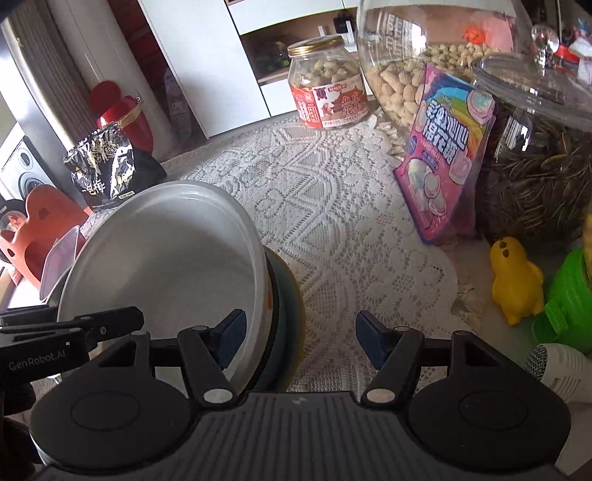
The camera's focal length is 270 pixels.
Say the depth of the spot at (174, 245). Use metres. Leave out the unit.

0.151

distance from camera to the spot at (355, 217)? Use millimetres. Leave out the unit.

280

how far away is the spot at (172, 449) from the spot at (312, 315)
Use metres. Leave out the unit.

0.191

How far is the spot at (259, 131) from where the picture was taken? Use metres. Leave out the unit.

0.485

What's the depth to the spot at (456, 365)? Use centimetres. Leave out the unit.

6.3

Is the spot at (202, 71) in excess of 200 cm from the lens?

No.

